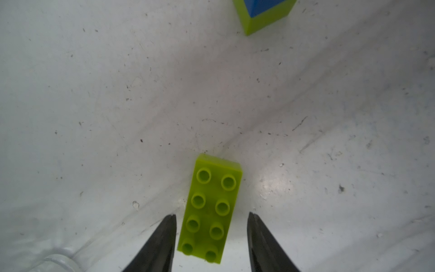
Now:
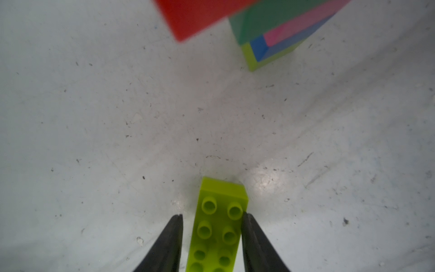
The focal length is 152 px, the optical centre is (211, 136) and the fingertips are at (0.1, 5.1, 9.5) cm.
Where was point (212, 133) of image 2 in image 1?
[208, 96]
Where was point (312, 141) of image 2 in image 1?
[306, 104]
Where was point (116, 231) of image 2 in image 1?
[113, 194]
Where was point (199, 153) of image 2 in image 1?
[195, 117]
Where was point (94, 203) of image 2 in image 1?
[93, 166]
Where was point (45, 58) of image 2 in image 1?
[55, 25]
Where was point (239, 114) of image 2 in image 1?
[235, 78]
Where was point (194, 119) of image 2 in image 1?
[191, 83]
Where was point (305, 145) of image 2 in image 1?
[299, 109]
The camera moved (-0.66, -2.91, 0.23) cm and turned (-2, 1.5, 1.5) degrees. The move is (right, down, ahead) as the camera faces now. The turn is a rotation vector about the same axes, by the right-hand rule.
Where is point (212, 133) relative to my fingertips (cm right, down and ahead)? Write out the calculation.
In image 1: (208, 96)
Lens distortion: small, but non-square pixels can throw off triangulation
Depth by eye ≈ 10.9 cm
Right of the camera = (x − centre x) × depth / focal length = (212 − 211) × 10.9 / 152 = 0.1 cm
Down from the camera = (y − centre y) × depth / focal length = (133 − 136) × 10.9 / 152 = -0.2 cm
From the fingertips = (right, down, depth) − fingertips = (0.1, -0.2, 10.9) − (0.1, 5.1, 9.5) = (0.0, -5.3, 1.4) cm
Between the fingers? no
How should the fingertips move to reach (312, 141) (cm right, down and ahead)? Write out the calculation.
In image 1: (306, 104)
Lens distortion: small
Corrected for the turn = (306, 104) rotated by (2, -1.5, -1.5) degrees = (300, 97)
Disparity in y = 97 − 141 = -44 px
Pixels from centre = 97 − 136 = -39 px
Depth = (focal length × move down − pixels from centre × move ahead) / disparity = (152 × (-2.91) − (-39) × 0.23) / (-44) = (-442.32 − (-8.97)) / (-44) = -433.35 / (-44) = 9.8 cm
Right of the camera = (x − centre x) × depth / focal length = (312 − 211) × 9.8 / 152 = 6.5 cm
Down from the camera = (y − centre y) × depth / focal length = (141 − 136) × 9.8 / 152 = 0.3 cm
From the fingertips = (right, down, depth) − fingertips = (6.5, 0.3, 9.8) − (0.1, 5.1, 9.5) = (6.4, -4.8, 0.3) cm
Between the fingers? no
